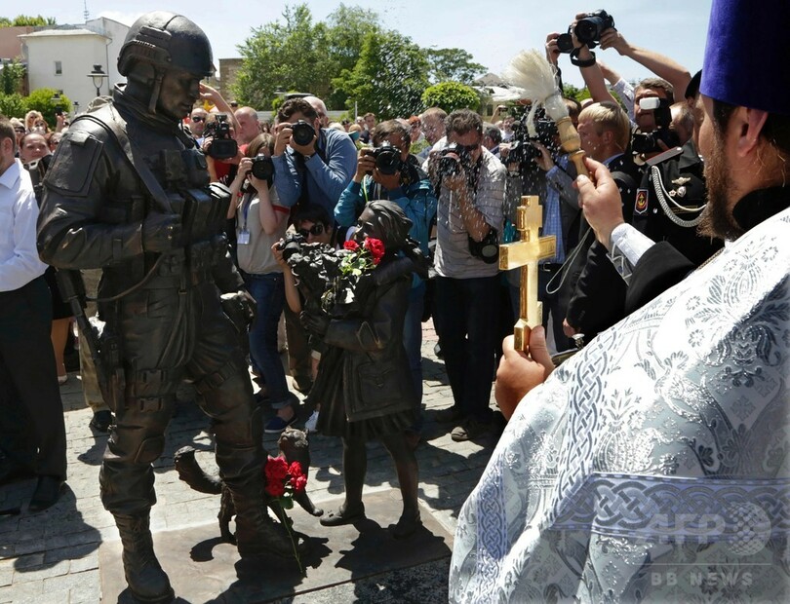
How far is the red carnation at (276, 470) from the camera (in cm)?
389.3
